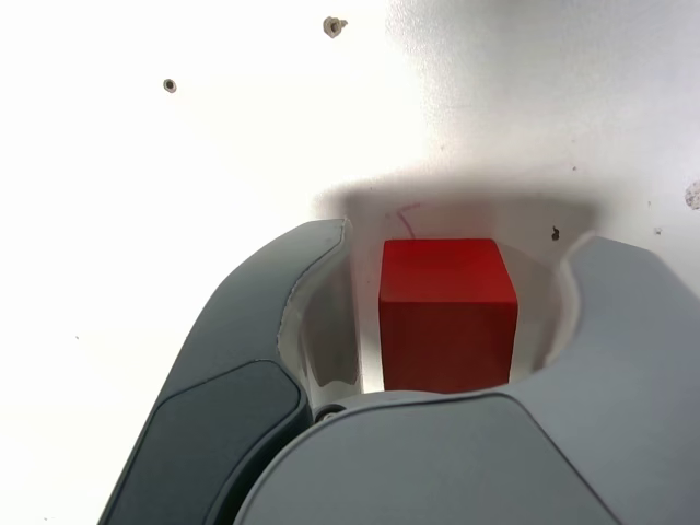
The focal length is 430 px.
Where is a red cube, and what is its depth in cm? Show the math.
Position in the image: (448, 303)
Edges: (380, 316), (516, 316)
Span in pixels = 516 - 380 = 136 px
True span ≈ 3.8 cm
Depth = focal length · true span / span in pixels = 430 · 3.8 / 136 = 12.0 cm
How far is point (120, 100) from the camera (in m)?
0.145
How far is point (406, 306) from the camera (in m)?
0.120
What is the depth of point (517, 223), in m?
0.149
